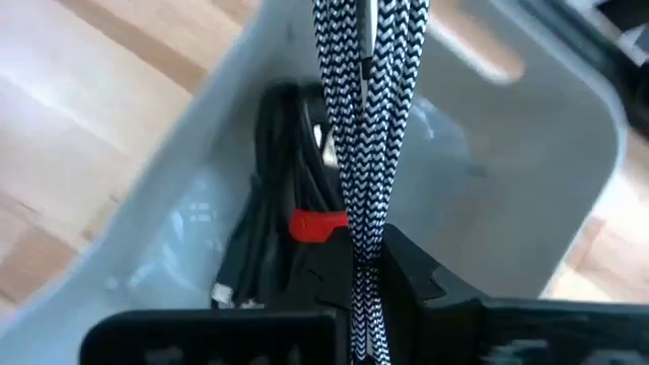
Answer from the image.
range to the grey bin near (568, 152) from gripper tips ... 0.170 m
